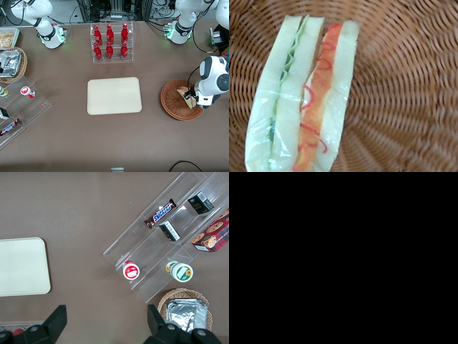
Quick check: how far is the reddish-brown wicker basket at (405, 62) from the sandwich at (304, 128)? Best guess: 150 mm.
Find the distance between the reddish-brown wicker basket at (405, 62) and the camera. About 244 mm.
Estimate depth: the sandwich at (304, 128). Looks like 122 mm.
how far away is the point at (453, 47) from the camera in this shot About 224 mm.
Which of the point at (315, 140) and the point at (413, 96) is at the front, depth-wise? That would be the point at (315, 140).
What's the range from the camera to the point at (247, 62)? 244 mm.
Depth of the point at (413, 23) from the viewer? 237 mm from the camera.
